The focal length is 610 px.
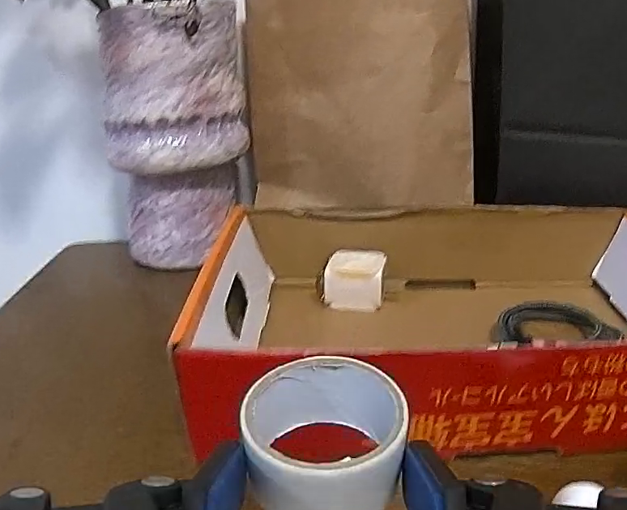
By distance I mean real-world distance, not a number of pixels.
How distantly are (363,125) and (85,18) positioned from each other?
320 mm

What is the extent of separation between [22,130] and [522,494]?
665mm

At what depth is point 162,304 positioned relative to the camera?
1.562ft

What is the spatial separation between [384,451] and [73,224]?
604 mm

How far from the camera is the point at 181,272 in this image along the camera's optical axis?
1.767 ft

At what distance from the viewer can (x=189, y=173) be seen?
20.38 inches

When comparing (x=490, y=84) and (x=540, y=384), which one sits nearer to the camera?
(x=540, y=384)

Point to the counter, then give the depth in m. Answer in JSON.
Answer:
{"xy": [23, 349], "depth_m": 0.411}

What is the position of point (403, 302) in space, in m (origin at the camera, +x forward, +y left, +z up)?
(0.465, -0.070, -0.036)

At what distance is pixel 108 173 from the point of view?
0.633 metres

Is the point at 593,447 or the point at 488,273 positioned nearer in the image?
the point at 593,447

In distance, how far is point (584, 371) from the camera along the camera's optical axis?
263 millimetres

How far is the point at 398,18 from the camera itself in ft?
1.664

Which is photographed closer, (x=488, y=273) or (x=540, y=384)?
(x=540, y=384)

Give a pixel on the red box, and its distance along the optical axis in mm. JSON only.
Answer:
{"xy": [492, 406], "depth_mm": 271}

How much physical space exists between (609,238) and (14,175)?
625mm

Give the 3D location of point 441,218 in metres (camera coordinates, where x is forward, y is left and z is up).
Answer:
(0.472, -0.101, 0.030)

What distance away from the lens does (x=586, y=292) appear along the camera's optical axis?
0.472 m

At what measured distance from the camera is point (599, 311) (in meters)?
0.439
